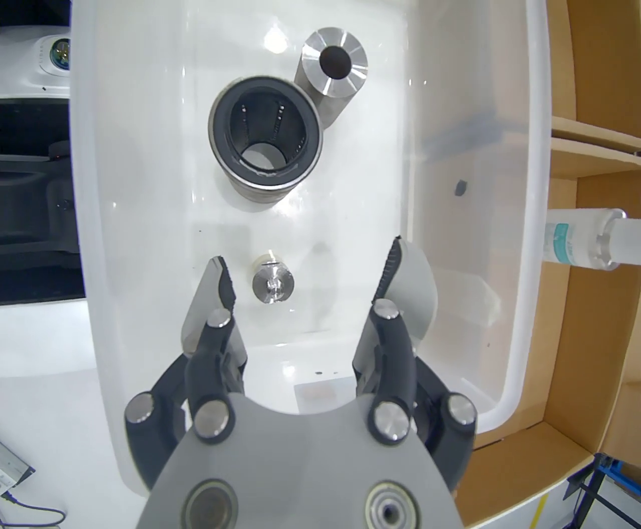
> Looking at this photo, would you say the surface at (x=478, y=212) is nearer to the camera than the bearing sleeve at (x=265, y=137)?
yes
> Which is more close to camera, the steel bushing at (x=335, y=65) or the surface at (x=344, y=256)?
the steel bushing at (x=335, y=65)
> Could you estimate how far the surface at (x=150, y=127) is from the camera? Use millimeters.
about 135 millimetres
